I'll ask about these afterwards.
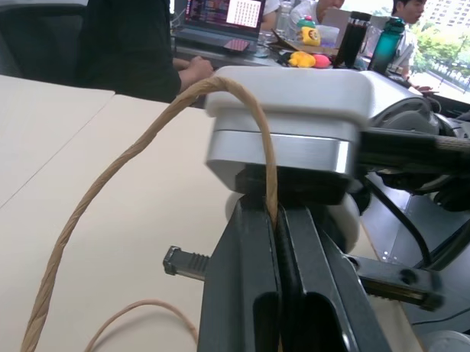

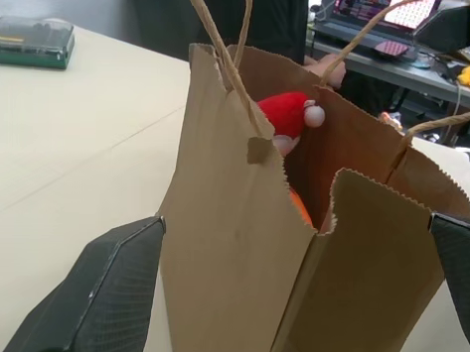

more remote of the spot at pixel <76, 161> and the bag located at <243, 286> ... spot at pixel <76, 161>
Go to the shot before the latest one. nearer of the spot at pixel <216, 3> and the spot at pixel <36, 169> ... spot at pixel <36, 169>
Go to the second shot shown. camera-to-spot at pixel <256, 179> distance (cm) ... 14.4
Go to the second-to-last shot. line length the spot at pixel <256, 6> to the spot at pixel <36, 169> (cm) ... 105.7
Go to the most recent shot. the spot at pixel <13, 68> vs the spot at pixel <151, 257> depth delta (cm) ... 50.5
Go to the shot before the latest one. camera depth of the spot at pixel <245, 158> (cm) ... 8.6
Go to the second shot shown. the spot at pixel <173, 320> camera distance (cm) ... 24.0
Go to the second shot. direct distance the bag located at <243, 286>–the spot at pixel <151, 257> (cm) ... 6.2
